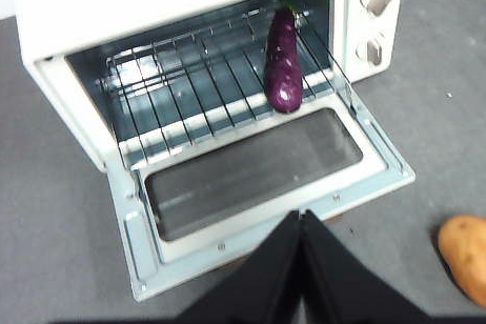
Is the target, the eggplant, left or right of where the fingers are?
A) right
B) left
B
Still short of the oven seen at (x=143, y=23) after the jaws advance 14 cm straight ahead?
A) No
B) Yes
B
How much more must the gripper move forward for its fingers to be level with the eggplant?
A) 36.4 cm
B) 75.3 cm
A
